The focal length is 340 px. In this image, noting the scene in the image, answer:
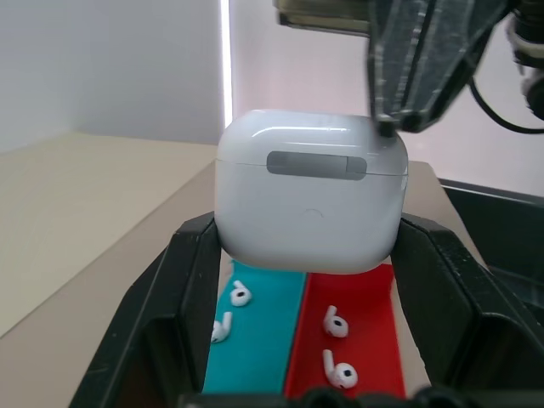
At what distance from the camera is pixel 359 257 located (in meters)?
0.088

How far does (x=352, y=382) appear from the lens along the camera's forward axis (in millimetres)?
214

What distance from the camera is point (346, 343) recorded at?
0.826 ft

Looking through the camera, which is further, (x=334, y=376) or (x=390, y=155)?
(x=334, y=376)

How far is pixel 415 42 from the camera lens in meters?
0.070

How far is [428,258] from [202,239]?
53 millimetres

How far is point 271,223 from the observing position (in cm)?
8.7

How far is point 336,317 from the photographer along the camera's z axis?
263 mm

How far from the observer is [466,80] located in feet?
0.225

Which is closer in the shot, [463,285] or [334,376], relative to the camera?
[463,285]

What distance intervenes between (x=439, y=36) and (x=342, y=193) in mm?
39

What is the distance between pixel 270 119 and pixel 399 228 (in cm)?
4.8

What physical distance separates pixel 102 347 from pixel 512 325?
0.234 ft

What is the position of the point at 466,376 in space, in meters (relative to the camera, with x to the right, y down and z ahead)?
(0.037, 0.033, 0.064)

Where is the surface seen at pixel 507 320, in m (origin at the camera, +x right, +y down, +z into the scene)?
(0.041, 0.020, 0.057)

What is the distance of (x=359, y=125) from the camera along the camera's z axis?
0.265 ft

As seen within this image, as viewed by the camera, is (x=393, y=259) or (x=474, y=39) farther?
(x=393, y=259)
